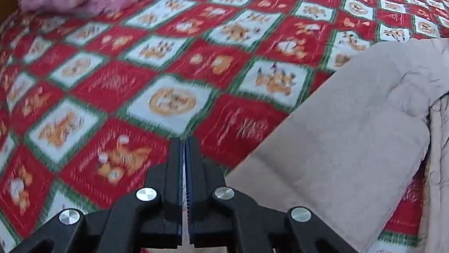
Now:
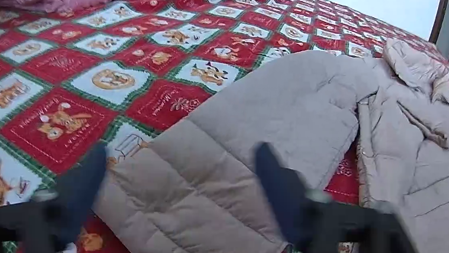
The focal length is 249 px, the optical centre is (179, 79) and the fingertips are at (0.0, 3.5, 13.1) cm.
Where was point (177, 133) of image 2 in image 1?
[244, 177]
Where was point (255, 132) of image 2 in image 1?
[325, 164]
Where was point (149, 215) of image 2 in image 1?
out of view
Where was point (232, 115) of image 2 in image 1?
[302, 145]
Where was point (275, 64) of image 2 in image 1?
[347, 70]
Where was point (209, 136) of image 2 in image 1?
[279, 177]
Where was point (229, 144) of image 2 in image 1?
[298, 184]
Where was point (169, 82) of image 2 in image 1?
[233, 97]
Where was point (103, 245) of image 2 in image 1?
out of view
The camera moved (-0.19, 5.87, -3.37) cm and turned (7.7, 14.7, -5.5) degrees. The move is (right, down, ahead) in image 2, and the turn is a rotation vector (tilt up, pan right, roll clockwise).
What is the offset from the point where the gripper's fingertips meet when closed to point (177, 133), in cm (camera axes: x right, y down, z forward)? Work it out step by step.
Match in image 1: (244, 177)
Lens distortion: large, but it mostly cancels out here
Without the rotation = (244, 177) rotated by (-7.7, -14.7, 5.5) degrees = (169, 218)
Shift in y = 218 - 133 = 85 px
Pixels from centre = 218 - 79 = 139 px
Depth = (focal length · move down - pixels from centre · move ahead) / shift = (249 · 5.87 - 139 · (-3.37)) / 85 = (1461.63 - (-468.43)) / 85 = 1930.06 / 85 = 22.7 cm
Right of the camera ≈ -0.2 cm
Down from the camera ≈ 5.1 cm
Offset = (right, down, depth) - fingertips = (-0.2, 5.1, 22.7) - (0.0, 3.5, 13.1) = (-0.2, 1.6, 9.6) cm
Would closing now pinch that exact spot? no
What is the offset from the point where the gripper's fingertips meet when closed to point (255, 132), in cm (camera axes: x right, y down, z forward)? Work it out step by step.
Match in image 1: (325, 164)
Lens distortion: too large to triangulate
Depth by eye ≈ 22.9 cm
Right of the camera ≈ 7.4 cm
Down from the camera ≈ 5.2 cm
Offset = (right, down, depth) - fingertips = (7.4, 5.2, 22.9) - (0.0, 3.5, 13.1) = (7.4, 1.7, 9.8) cm
Would closing now pinch that exact spot? no
